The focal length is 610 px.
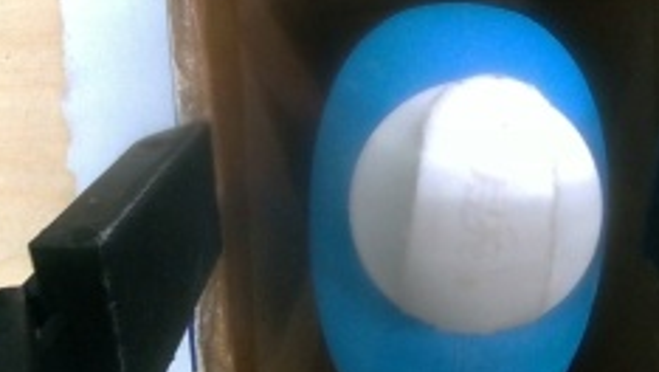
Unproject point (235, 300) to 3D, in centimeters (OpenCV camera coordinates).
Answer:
(-1.9, 2.3, 12.8)

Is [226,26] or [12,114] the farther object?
[12,114]

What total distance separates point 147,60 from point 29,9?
0.074m

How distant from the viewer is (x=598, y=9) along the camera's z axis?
15.7 cm

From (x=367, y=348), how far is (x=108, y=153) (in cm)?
21.9

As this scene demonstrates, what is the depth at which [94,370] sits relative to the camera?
0.073m

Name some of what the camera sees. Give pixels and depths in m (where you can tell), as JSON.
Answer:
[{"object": "blue bottle", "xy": [457, 364], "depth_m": 0.108}, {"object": "white cap", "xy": [477, 207]}]

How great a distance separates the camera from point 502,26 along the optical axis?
0.379 ft

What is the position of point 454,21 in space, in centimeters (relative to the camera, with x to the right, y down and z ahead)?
(2.5, -3.2, 11.6)

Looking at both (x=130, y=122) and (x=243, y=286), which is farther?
(x=130, y=122)

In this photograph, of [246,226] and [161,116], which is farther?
[161,116]

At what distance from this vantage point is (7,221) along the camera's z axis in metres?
0.323

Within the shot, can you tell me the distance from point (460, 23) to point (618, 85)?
0.188ft

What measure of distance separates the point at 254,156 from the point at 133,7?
0.181 meters

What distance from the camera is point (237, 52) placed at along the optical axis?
0.136 metres

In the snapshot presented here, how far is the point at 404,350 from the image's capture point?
0.361ft

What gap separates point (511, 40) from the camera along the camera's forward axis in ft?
0.373

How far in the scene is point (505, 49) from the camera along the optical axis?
11.3 cm
